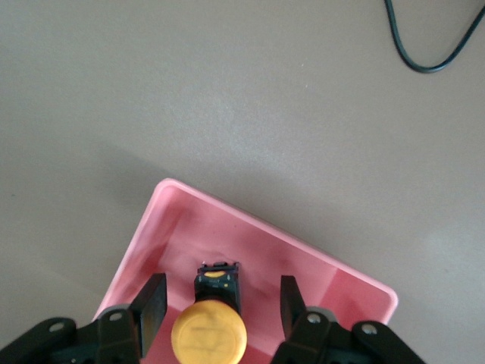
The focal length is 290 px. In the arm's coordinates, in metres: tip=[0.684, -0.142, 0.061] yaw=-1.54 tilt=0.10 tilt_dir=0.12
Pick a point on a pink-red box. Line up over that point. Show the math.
Pink-red box: at (265, 228)
Going straight down, the gripper lands at: (227, 275)
Offset right in the image ≈ 0.025 m
Offset up in the image ≈ 0.031 m
Image right, in the arm's axes = (cos(yaw), sin(yaw)) = (cos(-1.54), sin(-1.54)) = (0.031, -1.000)
Image up, in the arm's axes = (-sin(yaw), cos(yaw)) = (1.000, 0.031)
Move = offset right × image right + offset up × image up = 0.025 × (0.031, -1.000) + 0.031 × (1.000, 0.031) = (0.032, -0.024) m
New position = tip + move = (0.684, -0.142) + (0.032, -0.024) = (0.716, -0.166) m
Distance to move = √(0.032² + (-0.024)²) = 0.040 m
Lined up already (within 0.02 m)? 0.040 ≥ 0.02, so no
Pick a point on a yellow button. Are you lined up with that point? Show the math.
Yellow button: at (208, 334)
Going straight down, the gripper lands at: (227, 275)
Offset right in the image ≈ -0.006 m
Offset up in the image ≈ -0.016 m
Image right, in the arm's axes = (cos(yaw), sin(yaw)) = (cos(-1.54), sin(-1.54)) = (0.031, -1.000)
Image up, in the arm's axes = (-sin(yaw), cos(yaw)) = (1.000, 0.031)
Move = offset right × image right + offset up × image up = -0.006 × (0.031, -1.000) + (-0.016) × (1.000, 0.031) = (-0.016, 0.006) m
New position = tip + move = (0.684, -0.142) + (-0.016, 0.006) = (0.668, -0.136) m
Distance to move = √((-0.016)² + 0.006²) = 0.017 m
Lined up (within 0.02 m)? 0.017 < 0.02, so yes
